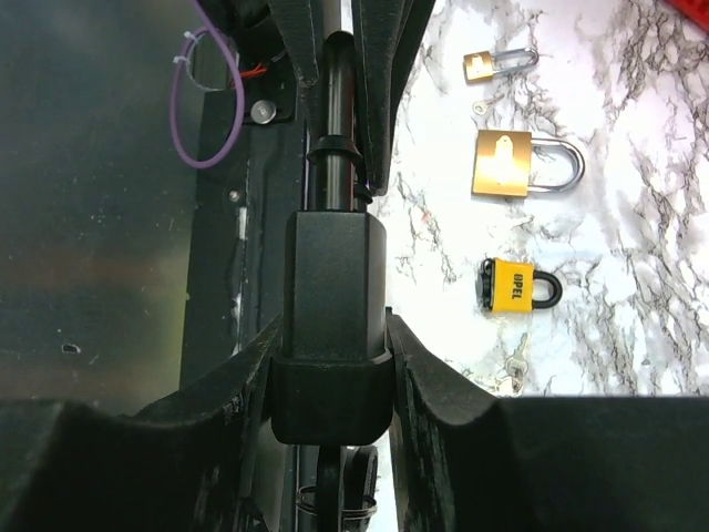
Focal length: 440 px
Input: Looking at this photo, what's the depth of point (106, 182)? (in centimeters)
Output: 51.1 centimeters
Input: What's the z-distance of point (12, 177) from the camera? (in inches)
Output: 21.3 inches
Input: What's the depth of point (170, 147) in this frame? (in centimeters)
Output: 50.4 centimeters
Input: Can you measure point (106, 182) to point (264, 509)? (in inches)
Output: 20.5 inches
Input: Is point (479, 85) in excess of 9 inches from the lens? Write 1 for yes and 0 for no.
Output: 1
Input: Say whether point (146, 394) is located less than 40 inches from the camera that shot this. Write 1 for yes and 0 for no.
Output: 1
